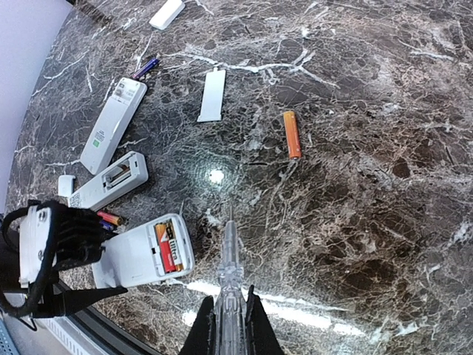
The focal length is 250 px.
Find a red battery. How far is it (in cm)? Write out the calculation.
Location: (160, 228)
Endpoints: (159, 224), (170, 272)
Apparent size = √((170 - 159)² + (272 - 224)²) = 49 px
Physical size ≈ 4.3 cm
Depth = focal length · physical size / apparent size = 250 · 4.3 / 49 = 21.9 cm
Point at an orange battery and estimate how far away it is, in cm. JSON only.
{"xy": [290, 116], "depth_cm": 21.4}
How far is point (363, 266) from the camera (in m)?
0.175
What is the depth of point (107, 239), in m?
0.244
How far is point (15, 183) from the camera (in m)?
0.477
